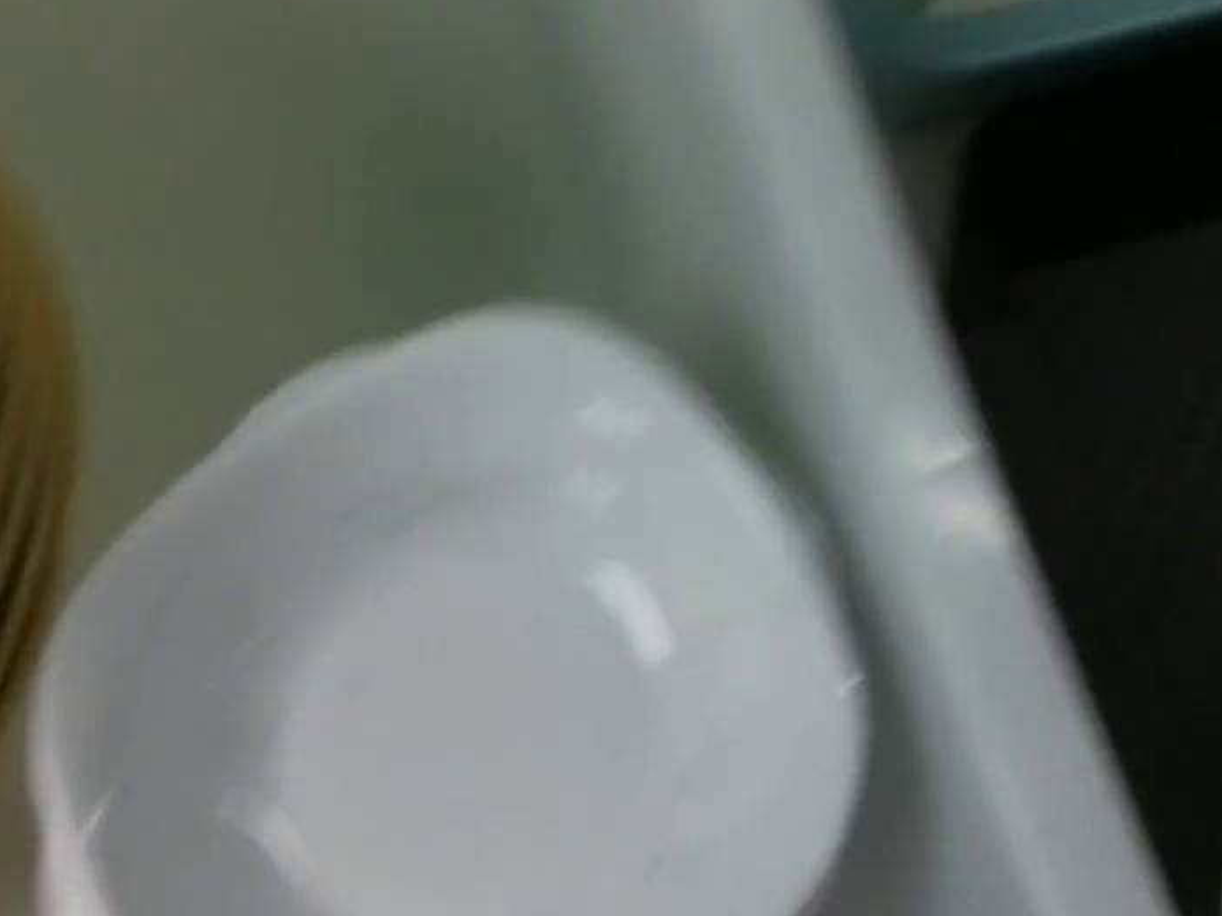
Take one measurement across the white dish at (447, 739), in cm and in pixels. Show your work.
True size ≈ 13.3 cm
Edges: (41, 683), (860, 683)
Size in the image = 860 - 41 = 819 px
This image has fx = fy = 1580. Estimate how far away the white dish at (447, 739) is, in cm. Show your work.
Distance = focal length × true size / size in the image = 1580 × 13.3 / 819 = 25.7 cm
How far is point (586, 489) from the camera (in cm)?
29.3
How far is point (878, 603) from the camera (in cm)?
28.1
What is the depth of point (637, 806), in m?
0.283
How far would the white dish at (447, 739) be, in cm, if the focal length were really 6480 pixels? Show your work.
Distance = focal length × true size / size in the image = 6480 × 13.3 / 819 = 105.2 cm
